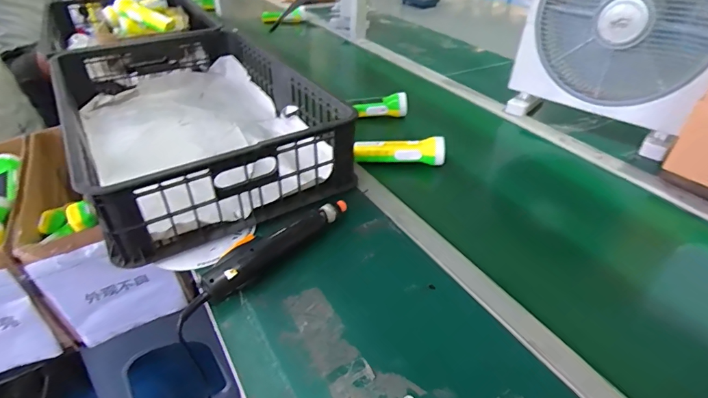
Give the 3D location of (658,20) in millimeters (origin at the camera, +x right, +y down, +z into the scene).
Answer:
(564, -332, 774)

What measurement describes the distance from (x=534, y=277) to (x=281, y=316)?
39.30 inches

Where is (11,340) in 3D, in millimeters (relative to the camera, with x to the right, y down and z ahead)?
(-563, 232, 686)

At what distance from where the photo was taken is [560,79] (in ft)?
3.122

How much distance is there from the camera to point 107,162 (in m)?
0.784

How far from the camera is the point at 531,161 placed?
3.603 ft

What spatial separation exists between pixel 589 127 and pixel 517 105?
16.4 centimetres

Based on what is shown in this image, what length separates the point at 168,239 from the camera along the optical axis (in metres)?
0.604

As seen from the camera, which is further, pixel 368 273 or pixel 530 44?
pixel 530 44

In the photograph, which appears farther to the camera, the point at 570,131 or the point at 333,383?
the point at 570,131

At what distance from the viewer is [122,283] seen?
2.381ft

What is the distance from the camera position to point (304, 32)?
175.2cm

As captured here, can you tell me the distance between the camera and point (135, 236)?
21.96 inches

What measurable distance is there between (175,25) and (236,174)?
804 millimetres

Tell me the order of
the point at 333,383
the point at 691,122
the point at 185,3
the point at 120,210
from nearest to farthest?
the point at 333,383 → the point at 120,210 → the point at 691,122 → the point at 185,3

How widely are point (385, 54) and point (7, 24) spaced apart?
1346 mm

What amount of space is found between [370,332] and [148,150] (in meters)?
0.598

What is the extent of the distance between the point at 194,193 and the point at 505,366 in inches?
17.61

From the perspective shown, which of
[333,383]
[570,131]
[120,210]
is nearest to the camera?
[333,383]

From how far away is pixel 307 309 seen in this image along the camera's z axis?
1.736 ft

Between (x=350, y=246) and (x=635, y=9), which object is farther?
(x=635, y=9)

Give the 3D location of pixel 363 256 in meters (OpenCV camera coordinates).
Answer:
(0.013, 0.083, 0.601)

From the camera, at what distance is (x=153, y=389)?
1220mm
